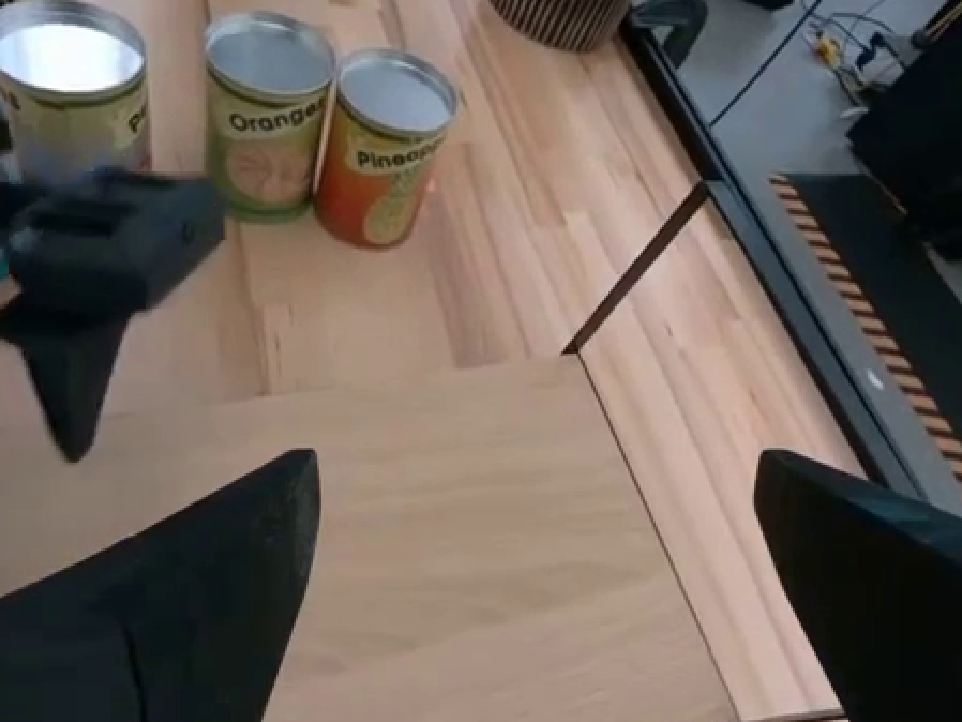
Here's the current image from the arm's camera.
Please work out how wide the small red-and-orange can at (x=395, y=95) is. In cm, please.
6cm
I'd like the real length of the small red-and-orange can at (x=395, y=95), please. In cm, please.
11cm
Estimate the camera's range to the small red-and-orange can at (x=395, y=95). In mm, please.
381mm
